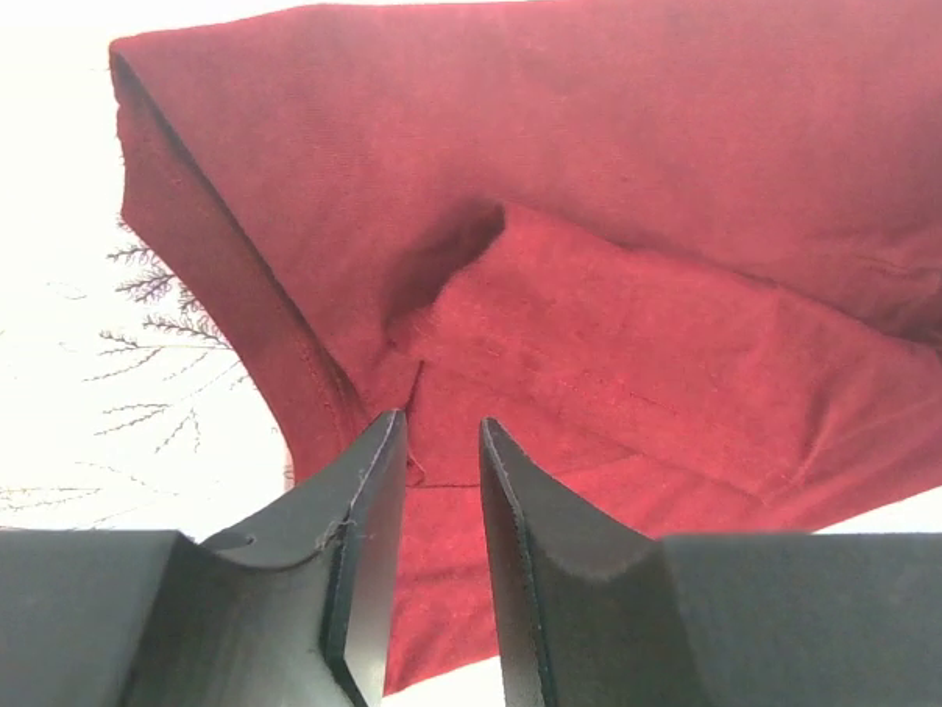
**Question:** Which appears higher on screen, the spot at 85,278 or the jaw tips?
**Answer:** the spot at 85,278

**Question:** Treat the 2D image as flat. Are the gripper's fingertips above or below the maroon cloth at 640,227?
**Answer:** below

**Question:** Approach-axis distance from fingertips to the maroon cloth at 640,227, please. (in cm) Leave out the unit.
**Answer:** 8.3

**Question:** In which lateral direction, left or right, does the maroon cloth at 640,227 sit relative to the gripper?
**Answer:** right

